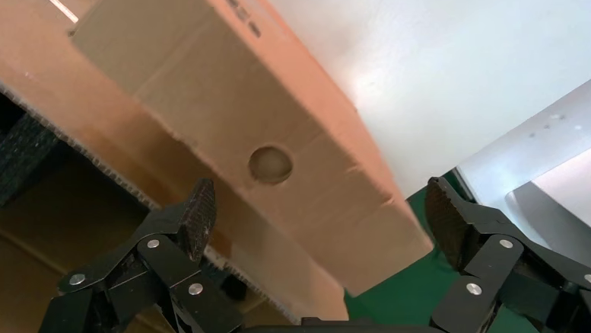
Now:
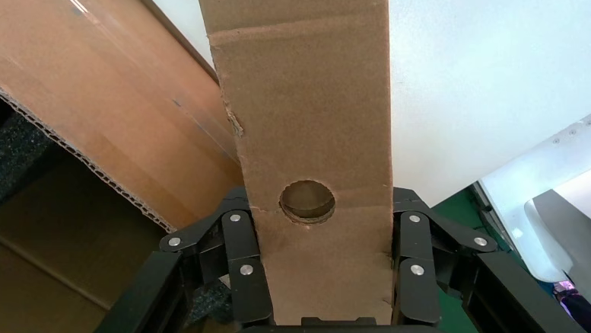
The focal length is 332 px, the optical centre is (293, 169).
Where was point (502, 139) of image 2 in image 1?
[467, 133]
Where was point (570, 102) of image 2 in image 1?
[526, 98]
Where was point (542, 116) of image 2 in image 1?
[501, 111]
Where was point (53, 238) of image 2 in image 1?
[56, 235]
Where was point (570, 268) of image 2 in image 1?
hidden
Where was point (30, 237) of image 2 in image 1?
[34, 234]
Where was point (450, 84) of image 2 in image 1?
[415, 84]
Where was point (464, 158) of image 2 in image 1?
[433, 152]
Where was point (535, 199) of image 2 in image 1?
[515, 191]
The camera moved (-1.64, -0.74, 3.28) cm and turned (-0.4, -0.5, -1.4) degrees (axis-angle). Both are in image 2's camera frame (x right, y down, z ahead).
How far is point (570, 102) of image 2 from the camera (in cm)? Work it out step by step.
Same point in image 1: (526, 98)
Lens distortion: small
Without the rotation = (526, 98) rotated by (0.4, 0.5, 1.4) degrees = (532, 101)
Parallax in x = 532 - 570 = -38 px
Pixels from centre = 532 - 293 = 239 px
Depth = (focal length · move right - pixels from centre · move ahead) / parallax = (332 · (-1.64) - 239 · 3.28) / (-38) = (-544.48 - 783.92) / (-38) = -1328.4 / (-38) = 35.0 cm
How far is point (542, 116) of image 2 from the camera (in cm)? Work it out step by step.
Same point in image 1: (501, 111)
Lens distortion: small
Without the rotation = (501, 111) rotated by (0.4, 0.5, 1.4) degrees = (507, 113)
Parallax in x = 507 - 542 = -35 px
Pixels from centre = 507 - 293 = 214 px
Depth = (focal length · move right - pixels from centre · move ahead) / parallax = (332 · (-1.64) - 214 · 3.28) / (-35) = (-544.48 - 701.92) / (-35) = -1246.4 / (-35) = 35.6 cm
